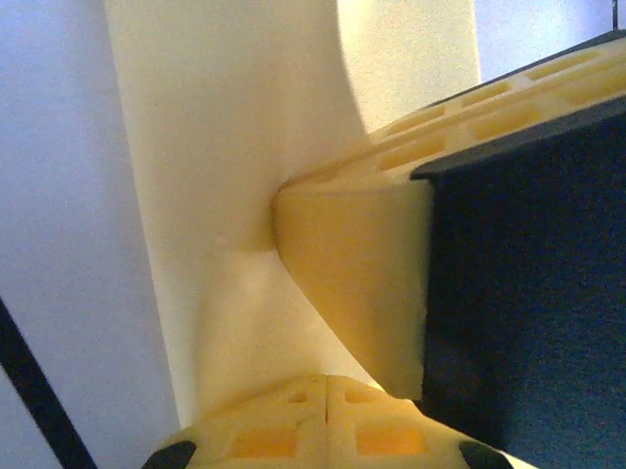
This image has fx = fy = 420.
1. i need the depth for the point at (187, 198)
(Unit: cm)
7 centimeters
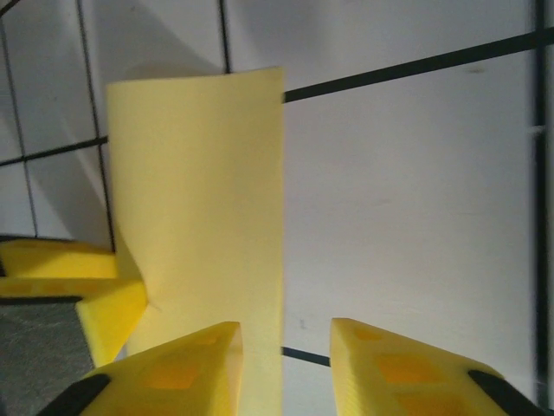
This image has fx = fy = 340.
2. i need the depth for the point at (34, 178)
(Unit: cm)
24 centimeters
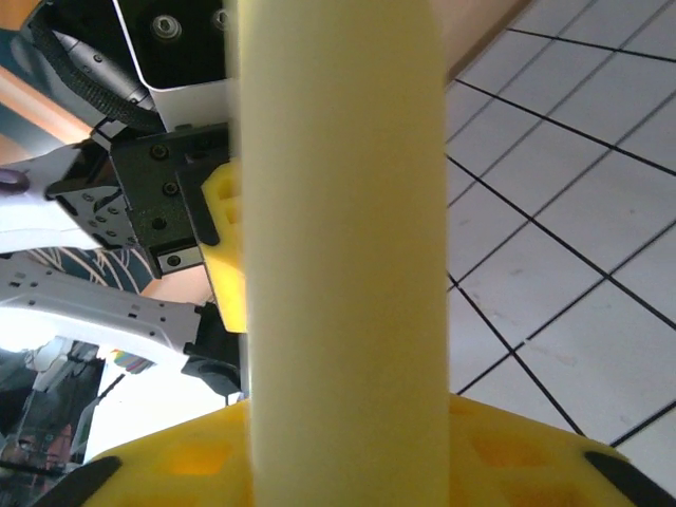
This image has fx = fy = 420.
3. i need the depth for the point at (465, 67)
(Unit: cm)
64 centimeters
